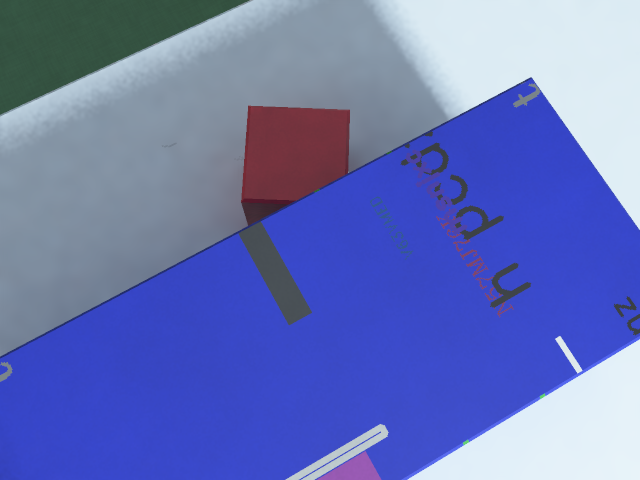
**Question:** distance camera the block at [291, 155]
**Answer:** around 23.3 cm

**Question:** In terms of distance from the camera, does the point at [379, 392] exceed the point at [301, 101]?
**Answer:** no

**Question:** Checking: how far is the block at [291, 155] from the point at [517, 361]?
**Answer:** around 9.8 cm

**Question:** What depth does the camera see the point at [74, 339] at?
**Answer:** around 18.4 cm

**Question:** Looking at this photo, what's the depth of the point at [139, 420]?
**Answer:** around 17.8 cm

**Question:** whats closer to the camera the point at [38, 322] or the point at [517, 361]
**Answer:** the point at [517, 361]

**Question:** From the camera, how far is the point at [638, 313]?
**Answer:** around 18.7 cm

